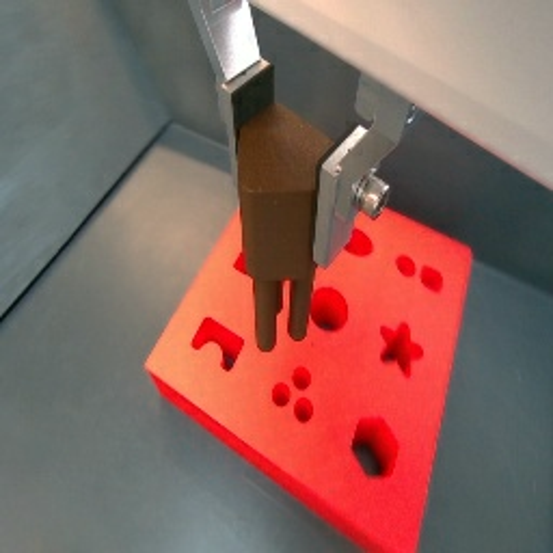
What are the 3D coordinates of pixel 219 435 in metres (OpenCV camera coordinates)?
(-0.044, 0.104, 0.292)

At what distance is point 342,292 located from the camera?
0.314m

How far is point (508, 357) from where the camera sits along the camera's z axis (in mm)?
338

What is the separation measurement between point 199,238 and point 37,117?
21.7 cm

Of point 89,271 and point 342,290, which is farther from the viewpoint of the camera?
point 89,271

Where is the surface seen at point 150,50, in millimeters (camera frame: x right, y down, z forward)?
(-167, -235, 465)

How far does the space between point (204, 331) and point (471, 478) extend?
0.254 metres

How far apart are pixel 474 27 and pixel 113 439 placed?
13.26 inches

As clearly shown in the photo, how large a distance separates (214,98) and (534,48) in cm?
44.1

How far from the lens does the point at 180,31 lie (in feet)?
1.396

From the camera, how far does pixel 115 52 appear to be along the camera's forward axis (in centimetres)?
46.0

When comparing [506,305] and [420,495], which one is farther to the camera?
[506,305]

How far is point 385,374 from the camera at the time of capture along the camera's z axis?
27.8 cm

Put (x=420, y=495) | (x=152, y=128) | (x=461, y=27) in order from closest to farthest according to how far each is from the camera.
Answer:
(x=461, y=27) < (x=420, y=495) < (x=152, y=128)

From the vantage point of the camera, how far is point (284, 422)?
0.859ft

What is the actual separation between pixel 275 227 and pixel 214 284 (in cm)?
19.8

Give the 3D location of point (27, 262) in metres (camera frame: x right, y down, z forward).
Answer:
(-0.272, -0.012, 0.373)

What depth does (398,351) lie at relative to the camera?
1.031 ft

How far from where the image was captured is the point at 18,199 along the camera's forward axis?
374mm

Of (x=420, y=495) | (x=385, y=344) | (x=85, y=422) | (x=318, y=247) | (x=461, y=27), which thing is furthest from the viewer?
(x=85, y=422)

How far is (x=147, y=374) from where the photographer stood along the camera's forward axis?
1.090ft

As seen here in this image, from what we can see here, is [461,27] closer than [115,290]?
Yes

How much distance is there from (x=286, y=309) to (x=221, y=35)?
20.8 centimetres
